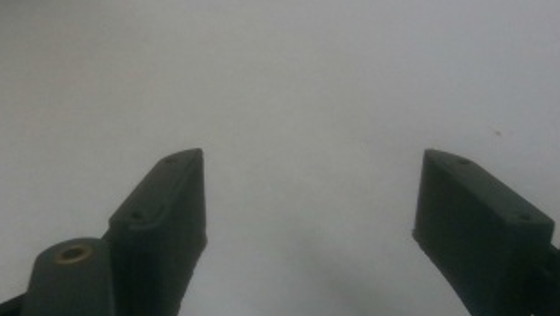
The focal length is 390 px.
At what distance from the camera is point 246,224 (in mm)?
169

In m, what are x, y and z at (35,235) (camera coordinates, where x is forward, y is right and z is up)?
(0.173, -0.108, -0.034)

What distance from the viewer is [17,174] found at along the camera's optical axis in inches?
7.51

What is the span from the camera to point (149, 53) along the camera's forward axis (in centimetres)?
22.9

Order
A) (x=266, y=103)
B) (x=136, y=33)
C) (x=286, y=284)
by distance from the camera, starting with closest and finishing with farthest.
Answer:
(x=286, y=284) < (x=266, y=103) < (x=136, y=33)

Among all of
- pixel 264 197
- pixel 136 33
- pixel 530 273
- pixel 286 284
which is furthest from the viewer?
pixel 136 33

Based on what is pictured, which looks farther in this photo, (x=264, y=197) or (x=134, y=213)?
(x=264, y=197)

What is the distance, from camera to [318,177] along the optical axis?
17.8 centimetres

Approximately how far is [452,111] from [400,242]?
75 millimetres

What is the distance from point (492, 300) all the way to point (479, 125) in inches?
5.21

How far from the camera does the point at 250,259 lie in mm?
161

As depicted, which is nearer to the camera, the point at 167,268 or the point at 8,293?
the point at 167,268

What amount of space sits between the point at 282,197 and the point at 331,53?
9.2 centimetres

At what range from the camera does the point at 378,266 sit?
155 millimetres

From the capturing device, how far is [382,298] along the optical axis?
0.149 m

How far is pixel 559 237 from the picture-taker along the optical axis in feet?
0.513

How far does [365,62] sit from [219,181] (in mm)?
103

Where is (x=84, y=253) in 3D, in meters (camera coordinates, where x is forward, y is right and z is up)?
(0.065, -0.033, -0.016)

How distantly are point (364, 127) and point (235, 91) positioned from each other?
70 mm

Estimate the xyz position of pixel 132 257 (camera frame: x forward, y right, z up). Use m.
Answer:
(0.066, -0.025, -0.017)

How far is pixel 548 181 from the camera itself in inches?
6.65

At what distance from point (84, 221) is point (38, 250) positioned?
0.021 metres

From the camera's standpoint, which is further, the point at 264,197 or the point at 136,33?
the point at 136,33
